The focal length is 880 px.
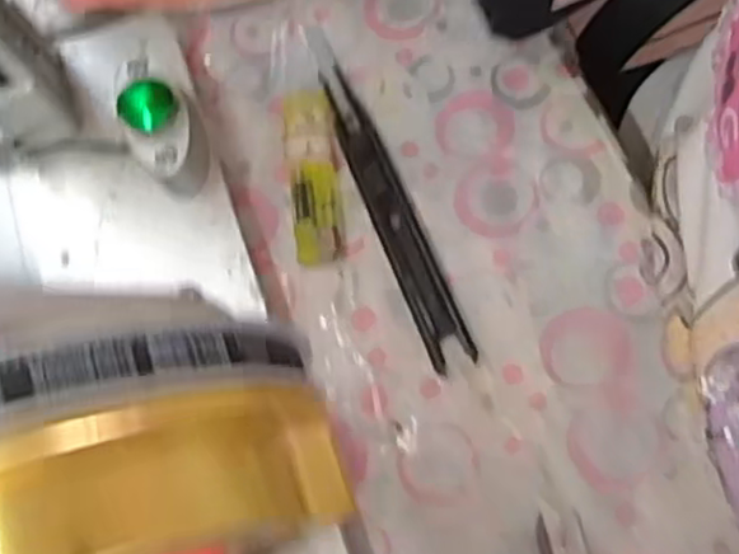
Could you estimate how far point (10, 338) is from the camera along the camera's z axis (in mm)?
156

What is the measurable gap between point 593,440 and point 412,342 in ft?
0.257

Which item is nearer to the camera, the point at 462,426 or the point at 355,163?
the point at 462,426

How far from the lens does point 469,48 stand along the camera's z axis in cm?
38.9

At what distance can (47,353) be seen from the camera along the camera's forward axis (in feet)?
0.513

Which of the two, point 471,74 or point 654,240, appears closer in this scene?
point 654,240

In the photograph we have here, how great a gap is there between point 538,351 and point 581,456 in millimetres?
42

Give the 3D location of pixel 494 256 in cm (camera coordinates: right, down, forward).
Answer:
(5.1, -0.9, 35.9)

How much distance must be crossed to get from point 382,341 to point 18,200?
0.535ft

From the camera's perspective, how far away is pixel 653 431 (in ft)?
1.086

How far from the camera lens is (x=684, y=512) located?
1.056 feet

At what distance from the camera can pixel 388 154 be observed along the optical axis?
1.250 feet

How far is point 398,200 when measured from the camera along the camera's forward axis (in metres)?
0.374

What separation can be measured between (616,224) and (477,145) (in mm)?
68

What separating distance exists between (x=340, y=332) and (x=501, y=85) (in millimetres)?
131

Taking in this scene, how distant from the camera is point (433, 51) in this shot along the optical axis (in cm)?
39.1

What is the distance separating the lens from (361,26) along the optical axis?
0.405 metres

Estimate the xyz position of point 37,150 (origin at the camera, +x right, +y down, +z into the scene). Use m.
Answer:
(-0.139, -0.054, 0.371)

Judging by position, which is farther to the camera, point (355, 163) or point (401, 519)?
point (355, 163)

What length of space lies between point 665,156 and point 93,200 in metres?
0.235

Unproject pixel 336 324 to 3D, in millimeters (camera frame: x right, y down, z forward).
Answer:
(-13, 19, 361)
